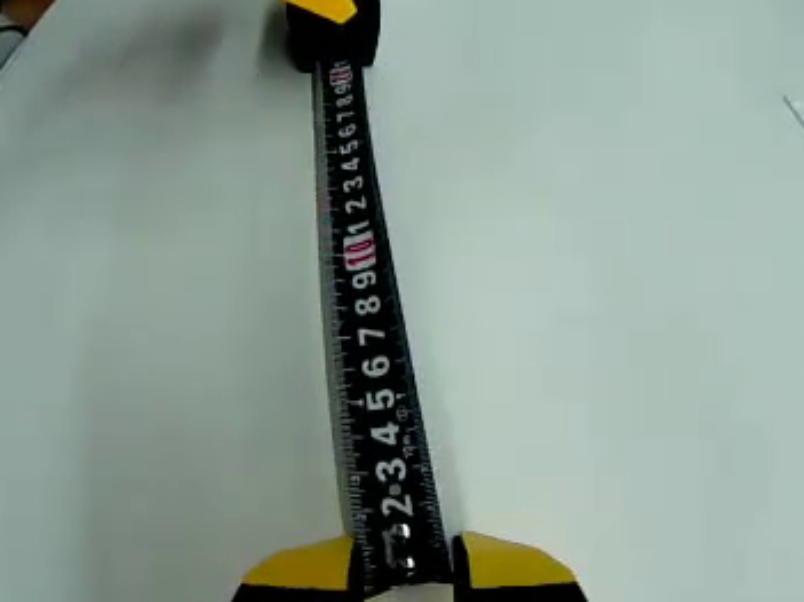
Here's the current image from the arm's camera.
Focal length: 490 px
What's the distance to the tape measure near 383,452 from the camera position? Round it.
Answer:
Close to 5 in.
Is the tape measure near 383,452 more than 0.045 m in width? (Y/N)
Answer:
N
